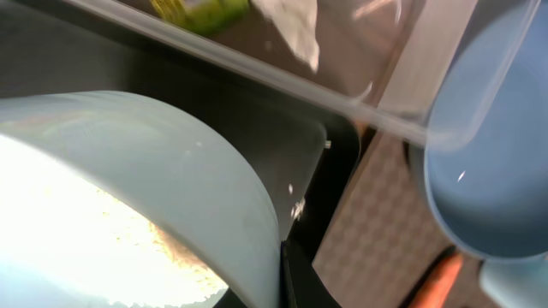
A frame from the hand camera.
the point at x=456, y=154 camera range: 25.5 cm
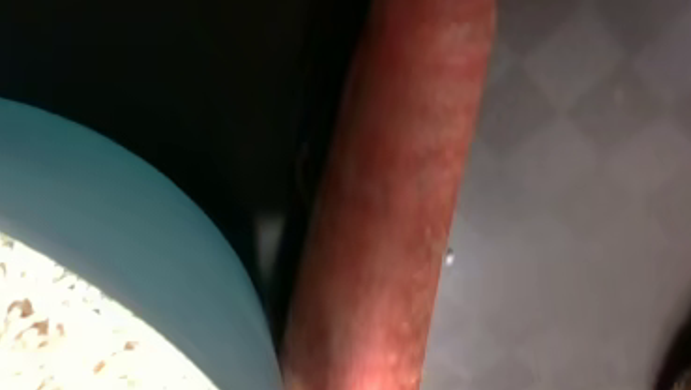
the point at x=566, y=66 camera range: 10.1 cm
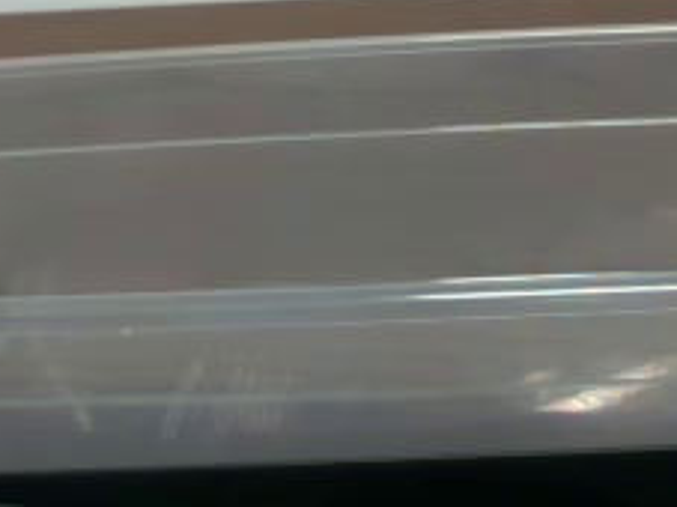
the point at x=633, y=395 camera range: 22.8 cm
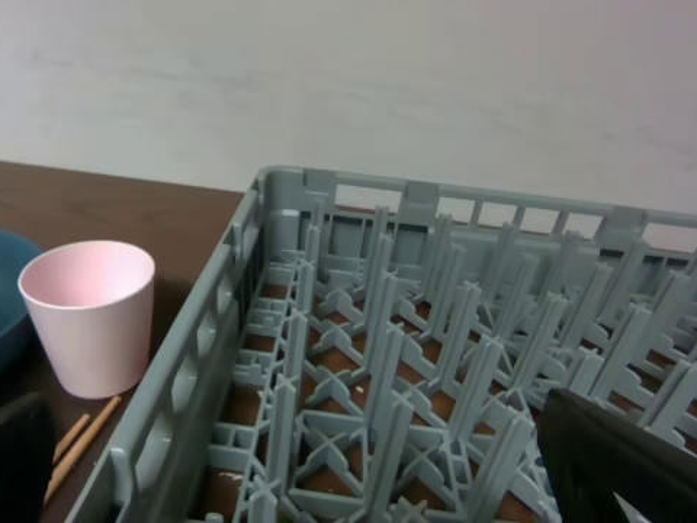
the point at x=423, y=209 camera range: 45.2 cm
